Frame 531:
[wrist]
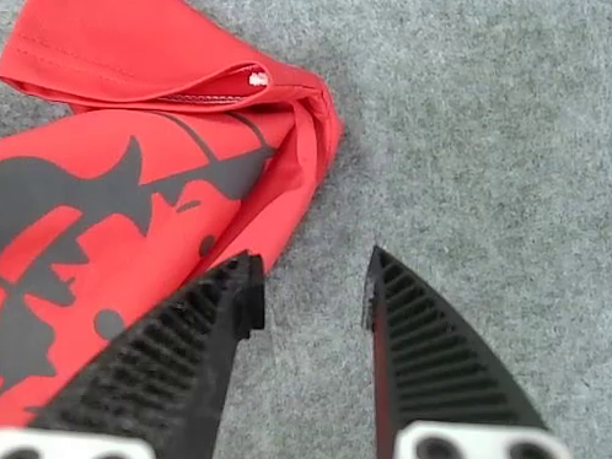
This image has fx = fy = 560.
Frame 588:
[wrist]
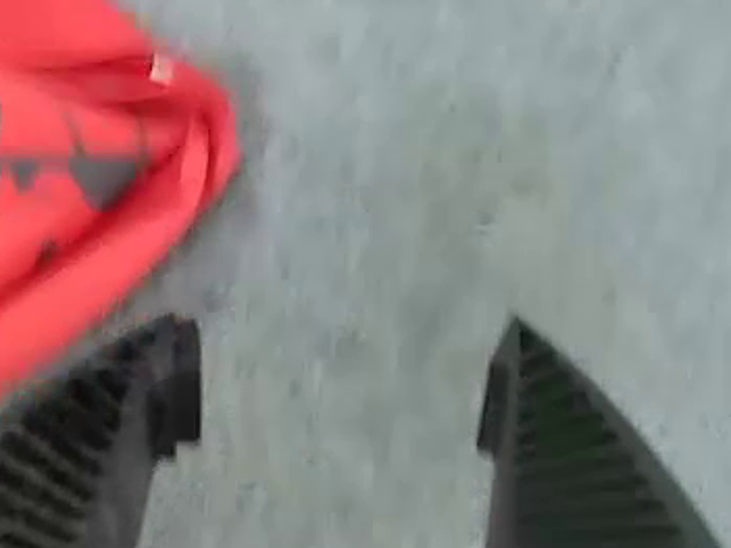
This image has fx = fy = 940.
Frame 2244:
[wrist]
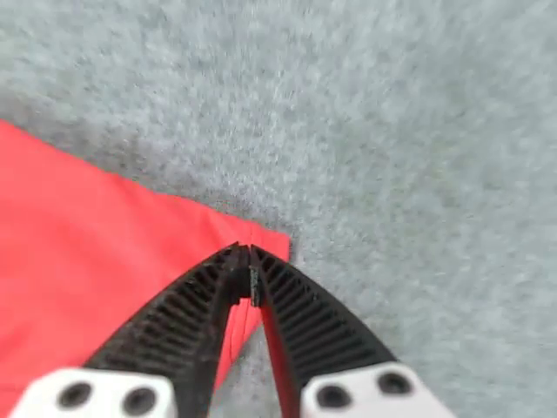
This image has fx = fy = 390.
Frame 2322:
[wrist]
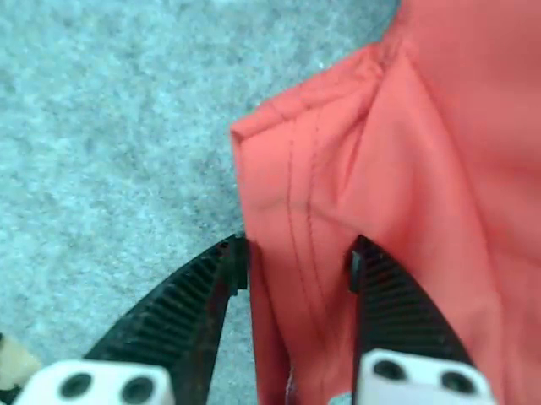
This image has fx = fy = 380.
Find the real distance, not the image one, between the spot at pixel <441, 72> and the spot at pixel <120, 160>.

They're about 9.0 cm apart.

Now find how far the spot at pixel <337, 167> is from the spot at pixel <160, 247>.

Roughly 6.2 cm in a straight line.

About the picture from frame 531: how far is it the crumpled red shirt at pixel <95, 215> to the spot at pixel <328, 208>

10.6 cm

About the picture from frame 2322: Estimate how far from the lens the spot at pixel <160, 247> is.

Maybe 12.4 cm.

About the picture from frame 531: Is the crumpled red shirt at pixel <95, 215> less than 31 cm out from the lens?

yes

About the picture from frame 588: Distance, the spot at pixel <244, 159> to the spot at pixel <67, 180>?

Around 7.6 cm.

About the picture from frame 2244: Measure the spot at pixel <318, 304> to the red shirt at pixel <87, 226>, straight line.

That's roughly 14.7 cm.

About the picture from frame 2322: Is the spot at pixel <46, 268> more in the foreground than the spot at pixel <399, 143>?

no

